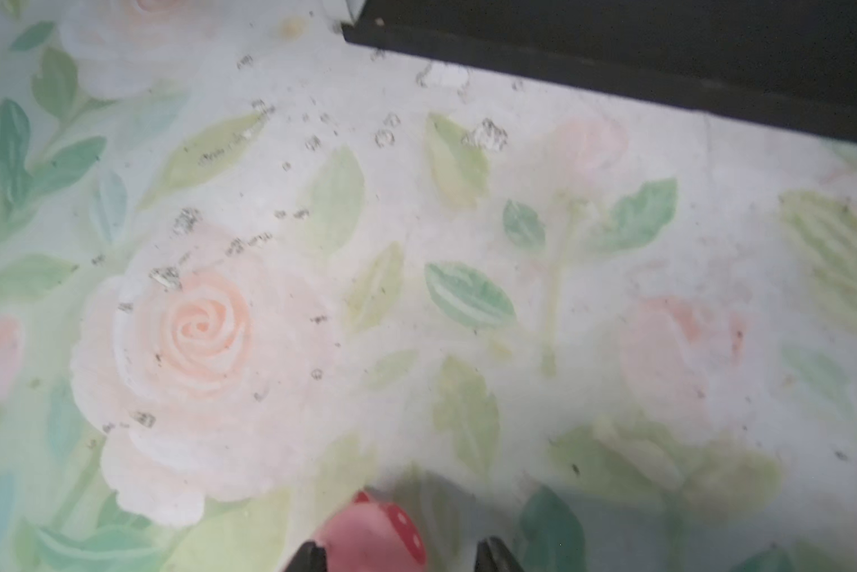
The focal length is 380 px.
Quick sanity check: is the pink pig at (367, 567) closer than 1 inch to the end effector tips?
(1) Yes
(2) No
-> (1)
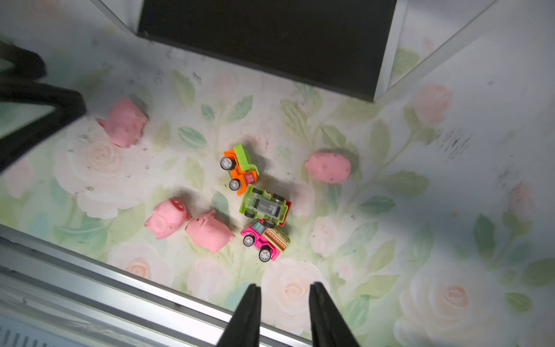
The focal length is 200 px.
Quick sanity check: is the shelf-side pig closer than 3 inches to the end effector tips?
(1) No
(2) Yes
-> (1)
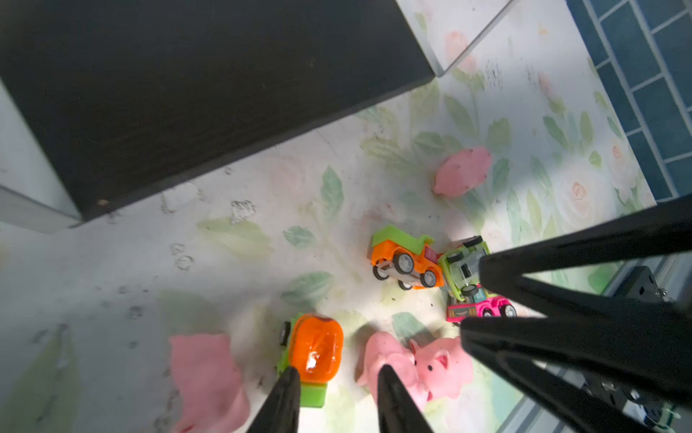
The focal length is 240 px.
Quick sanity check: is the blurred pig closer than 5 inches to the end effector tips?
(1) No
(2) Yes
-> (2)
